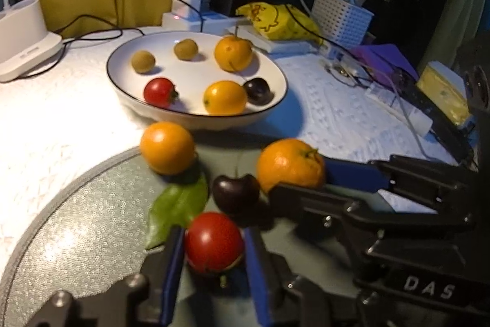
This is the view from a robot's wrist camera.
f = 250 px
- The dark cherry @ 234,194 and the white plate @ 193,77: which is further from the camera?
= white plate
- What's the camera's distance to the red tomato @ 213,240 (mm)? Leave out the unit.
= 111
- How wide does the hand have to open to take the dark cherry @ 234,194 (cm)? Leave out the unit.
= 2.6
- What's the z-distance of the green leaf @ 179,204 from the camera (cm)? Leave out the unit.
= 15.0
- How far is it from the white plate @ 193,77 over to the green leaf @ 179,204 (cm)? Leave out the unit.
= 15.6
